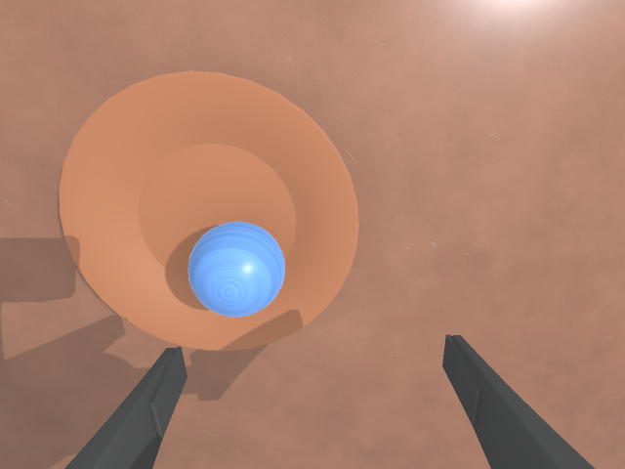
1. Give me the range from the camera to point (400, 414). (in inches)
12.2 inches
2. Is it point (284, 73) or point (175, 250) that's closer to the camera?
Point (284, 73)
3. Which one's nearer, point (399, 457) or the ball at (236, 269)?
The ball at (236, 269)
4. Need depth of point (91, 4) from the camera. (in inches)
7.7 inches
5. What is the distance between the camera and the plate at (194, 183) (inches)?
9.0 inches
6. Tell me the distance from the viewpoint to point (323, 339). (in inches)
11.0 inches
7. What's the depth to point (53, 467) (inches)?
12.6 inches
